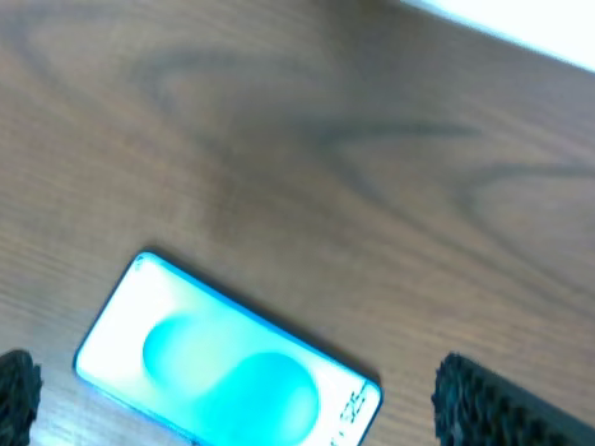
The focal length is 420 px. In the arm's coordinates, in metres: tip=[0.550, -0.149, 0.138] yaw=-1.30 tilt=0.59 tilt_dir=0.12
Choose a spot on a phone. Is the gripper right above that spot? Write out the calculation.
Phone: pixel (181, 352)
Where the gripper would land: (213, 323)
Offset right in the picture ~ -0.017 m
Offset up in the picture ~ -0.015 m
Picture right, in the arm's axes = (cos(yaw), sin(yaw)) = (cos(-1.30), sin(-1.30)) = (0.267, -0.964)
Picture up, in the arm's axes = (-sin(yaw), cos(yaw)) = (0.964, 0.267)
Move = offset right * picture right + offset up * picture up = -0.017 * (0.267, -0.964) + (-0.015) * (0.964, 0.267) = (-0.019, 0.012) m
New position = tip + move = (0.550, -0.149) + (-0.019, 0.012) = (0.531, -0.137) m
Length of the move = sqrt((-0.019)**2 + 0.012**2) = 0.022 m
Lined up (within 0.02 m)? 0.022 >= 0.02, so no
